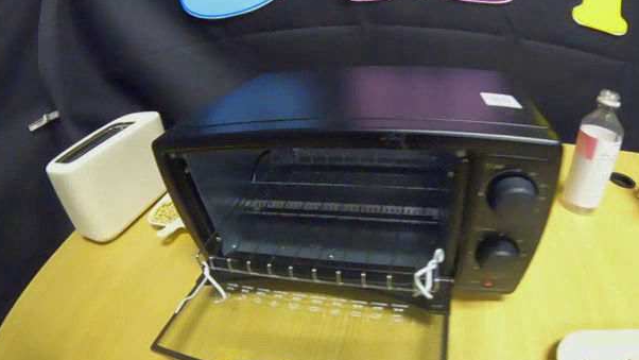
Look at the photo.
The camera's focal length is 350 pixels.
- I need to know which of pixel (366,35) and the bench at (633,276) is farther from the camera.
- Pixel (366,35).
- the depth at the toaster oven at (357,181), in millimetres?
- Roughly 464mm.
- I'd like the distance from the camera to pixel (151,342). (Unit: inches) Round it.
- Roughly 13in.
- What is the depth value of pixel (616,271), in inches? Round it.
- Roughly 11in.
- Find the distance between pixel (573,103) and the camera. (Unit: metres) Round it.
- Roughly 0.66m.
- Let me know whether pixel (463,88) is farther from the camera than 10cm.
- Yep.
